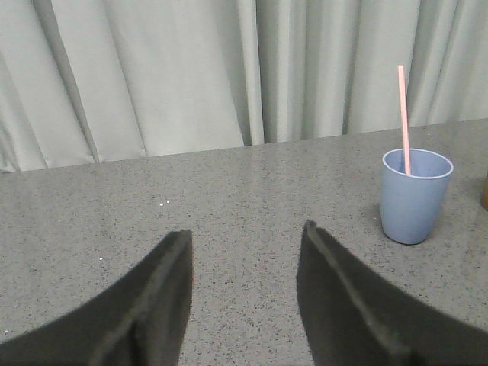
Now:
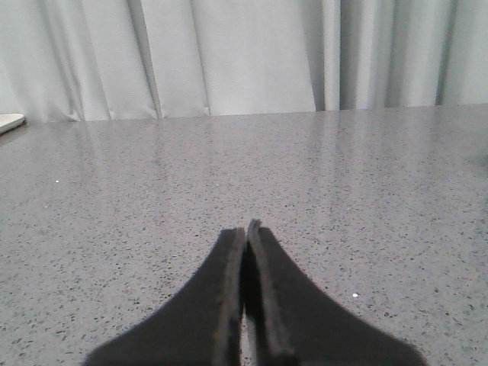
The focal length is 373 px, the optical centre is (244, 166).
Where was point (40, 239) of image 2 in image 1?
hidden
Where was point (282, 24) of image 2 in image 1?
[207, 73]
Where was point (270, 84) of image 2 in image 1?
[201, 124]
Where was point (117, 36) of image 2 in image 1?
[46, 92]
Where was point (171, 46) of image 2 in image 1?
[102, 99]
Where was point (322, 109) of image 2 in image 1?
[249, 144]
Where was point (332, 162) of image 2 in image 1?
[259, 219]
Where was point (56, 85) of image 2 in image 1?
out of view
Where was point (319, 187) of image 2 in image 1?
[250, 254]
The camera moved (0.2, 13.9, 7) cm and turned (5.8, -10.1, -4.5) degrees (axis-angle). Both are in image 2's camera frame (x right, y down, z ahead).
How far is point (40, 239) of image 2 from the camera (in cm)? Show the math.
Same point in image 1: hidden, so can't triangulate
Depth by eye ≈ 31.3 cm
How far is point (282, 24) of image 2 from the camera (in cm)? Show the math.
Same point in image 1: (207, 73)
Lens distortion: small
With the camera's turn undone = (207, 73) rotated by (-5.8, 10.1, 4.5) degrees = (279, 112)
Shift in y = 112 - 24 = 88 px
Pixels from centre = 112 - 166 = -54 px
Depth = (focal length · move down - pixels from centre · move ahead) / shift = (373 · 13.9 - (-54) · 7) / 88 = (5184.7 - (-378)) / 88 = 5562.7 / 88 = 63.2 cm
